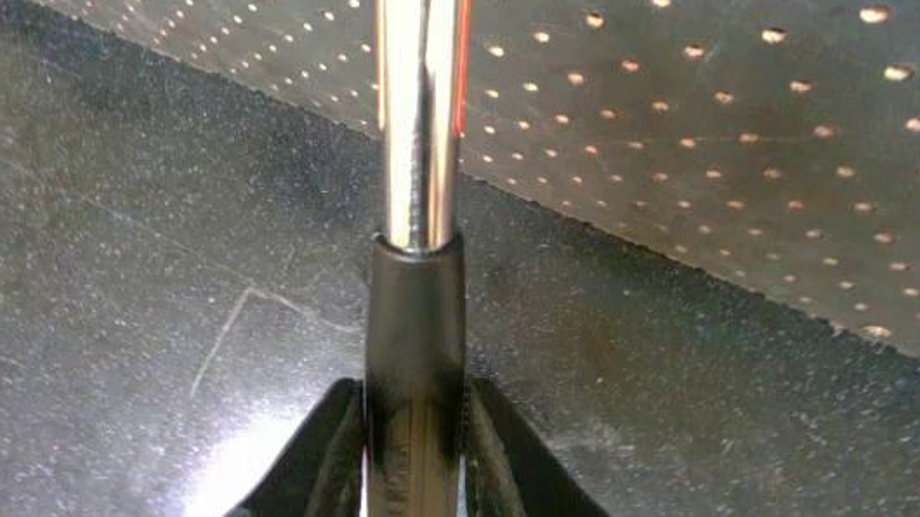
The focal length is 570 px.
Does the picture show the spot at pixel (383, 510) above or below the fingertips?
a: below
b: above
a
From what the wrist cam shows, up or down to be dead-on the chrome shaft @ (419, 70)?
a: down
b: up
b
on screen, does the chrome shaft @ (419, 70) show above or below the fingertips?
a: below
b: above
b
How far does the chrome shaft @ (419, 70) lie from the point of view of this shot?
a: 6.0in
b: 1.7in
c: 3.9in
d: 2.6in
d
